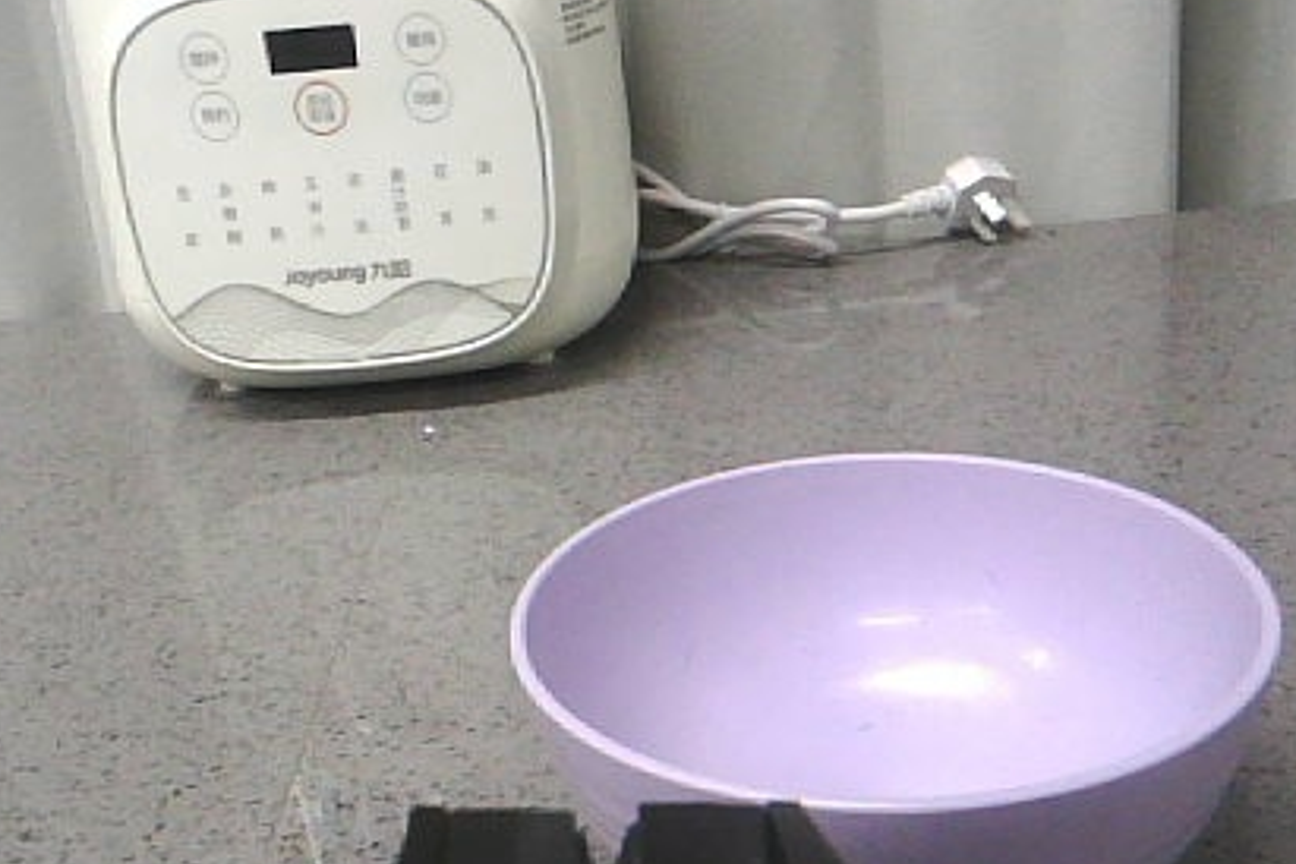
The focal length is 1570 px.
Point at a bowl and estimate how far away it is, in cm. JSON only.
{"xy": [994, 663], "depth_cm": 32.9}
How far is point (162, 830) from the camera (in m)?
0.34
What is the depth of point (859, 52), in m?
0.72
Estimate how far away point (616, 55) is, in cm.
59.1
